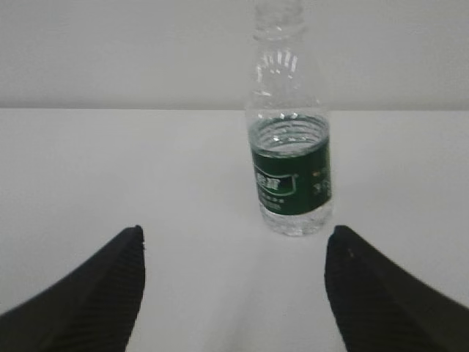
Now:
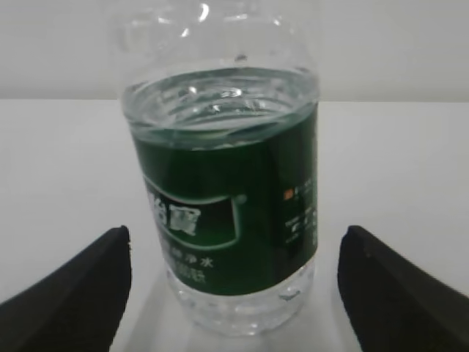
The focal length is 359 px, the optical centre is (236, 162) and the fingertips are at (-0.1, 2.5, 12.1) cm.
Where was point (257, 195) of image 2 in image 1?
[302, 174]
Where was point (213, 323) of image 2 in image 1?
[282, 228]
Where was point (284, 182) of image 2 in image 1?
[313, 168]
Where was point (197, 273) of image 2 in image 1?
[277, 206]
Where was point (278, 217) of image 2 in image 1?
[310, 183]
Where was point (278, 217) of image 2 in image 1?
[311, 183]
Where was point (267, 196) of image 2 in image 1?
[306, 174]
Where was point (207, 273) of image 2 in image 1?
[281, 206]
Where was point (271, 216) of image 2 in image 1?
[308, 183]
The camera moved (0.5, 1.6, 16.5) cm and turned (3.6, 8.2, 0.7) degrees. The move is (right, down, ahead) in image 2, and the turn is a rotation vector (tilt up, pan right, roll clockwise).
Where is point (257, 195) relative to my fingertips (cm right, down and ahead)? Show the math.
In image 1: (302, 174)
Lens distortion: small
Corrected for the turn = (302, 174) rotated by (-3.6, -8.2, -0.7) degrees = (250, 196)
Disparity in x = 250 − 257 = -7 px, too small to triangulate
Depth ≈ 10.0 cm
Right of the camera = (x − centre x) × depth ÷ focal length = (257 − 236) × 10.0 ÷ 359 = 0.6 cm
Down from the camera = (y − centre y) × depth ÷ focal length = (195 − 162) × 10.0 ÷ 359 = 0.9 cm
Offset = (right, down, depth) − fingertips = (0.6, 0.9, 10.0) − (-0.1, 2.5, 12.1) = (0.7, -1.6, -2.1) cm
Between the fingers? no
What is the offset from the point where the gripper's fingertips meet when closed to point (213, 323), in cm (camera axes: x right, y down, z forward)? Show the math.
In image 1: (282, 228)
Lens distortion: small
Corrected for the turn = (282, 228) rotated by (-3.6, -8.2, -0.7) degrees = (232, 251)
Disparity in y = 251 − 323 = -72 px
Pixels from centre = 251 − 162 = 89 px
Depth = (focal length × move down − pixels from centre × move ahead) ÷ disparity = (359 × 1.6 − 89 × 16.5) ÷ (-72) = (574.4 − 1468.5) ÷ (-72) = -894.1 ÷ (-72) = 12.4 cm
Right of the camera = (x − centre x) × depth ÷ focal length = (213 − 236) × 12.4 ÷ 359 = -0.8 cm
Down from the camera = (y − centre y) × depth ÷ focal length = (323 − 162) × 12.4 ÷ 359 = 5.6 cm
Offset = (right, down, depth) − fingertips = (-0.8, 5.6, 12.4) − (-0.1, 2.5, 12.1) = (-0.7, 3.1, 0.3) cm
Between the fingers? no
